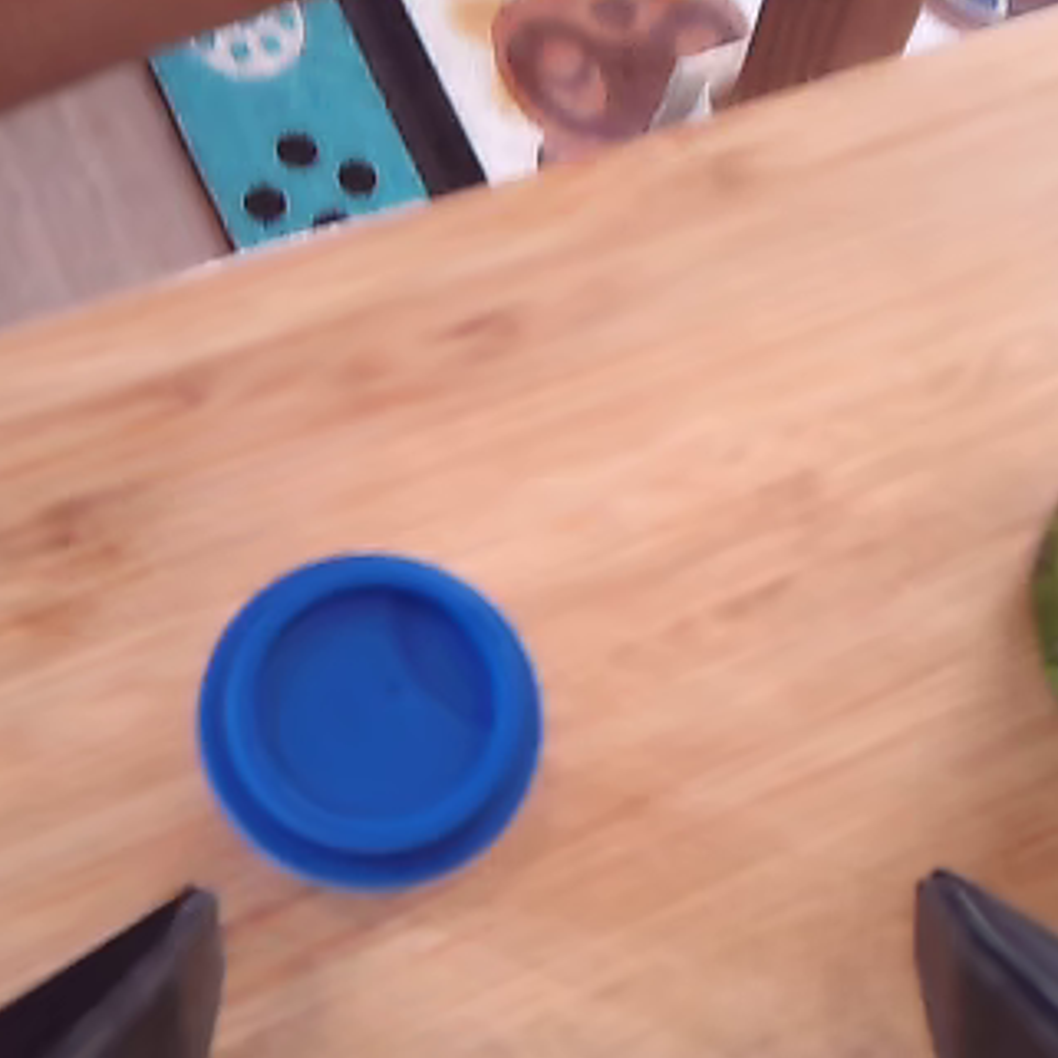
Can you estimate how wide the blue disc actually is? Report lengths in centimetres. Number only. -> 3.7
Which sits in front relative to the camera, the table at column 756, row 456 or the patterned rug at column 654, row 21? -> table
